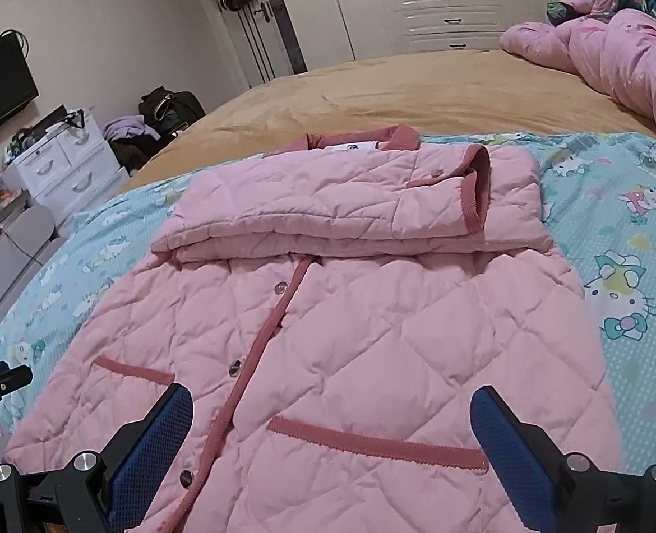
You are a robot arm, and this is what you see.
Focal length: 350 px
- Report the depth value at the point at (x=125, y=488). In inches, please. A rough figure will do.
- Approx. 2 inches.
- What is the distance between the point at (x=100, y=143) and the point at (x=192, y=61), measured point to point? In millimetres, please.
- Approx. 1617 millimetres.
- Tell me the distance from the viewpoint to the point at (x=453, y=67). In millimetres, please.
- Approx. 1068 millimetres.
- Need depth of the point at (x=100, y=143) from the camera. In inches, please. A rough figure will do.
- Approx. 59 inches.
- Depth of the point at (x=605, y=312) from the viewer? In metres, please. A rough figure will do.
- Approx. 0.23 metres.
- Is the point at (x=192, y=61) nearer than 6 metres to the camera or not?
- Yes.
